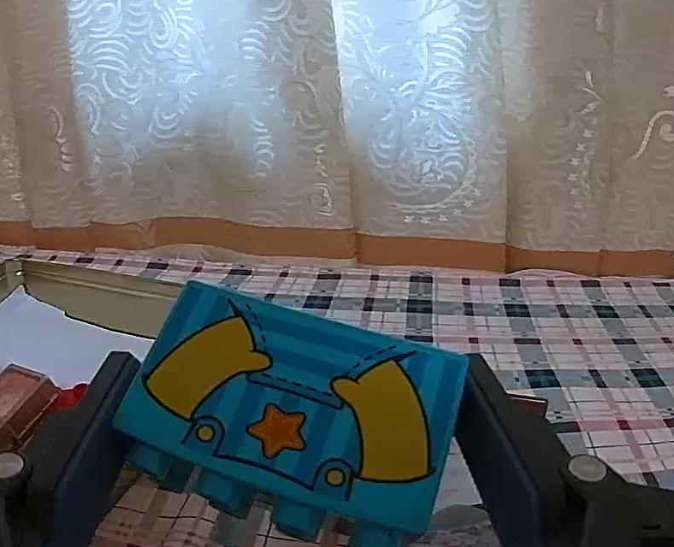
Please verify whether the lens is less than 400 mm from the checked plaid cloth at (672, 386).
Yes
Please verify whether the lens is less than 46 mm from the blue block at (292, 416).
No
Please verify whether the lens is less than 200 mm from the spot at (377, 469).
Yes
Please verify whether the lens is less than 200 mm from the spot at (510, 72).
No
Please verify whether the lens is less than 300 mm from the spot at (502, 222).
No
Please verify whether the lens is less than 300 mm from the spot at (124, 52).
No
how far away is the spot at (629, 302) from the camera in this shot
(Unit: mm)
About 431 mm
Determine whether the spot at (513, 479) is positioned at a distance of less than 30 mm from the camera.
No
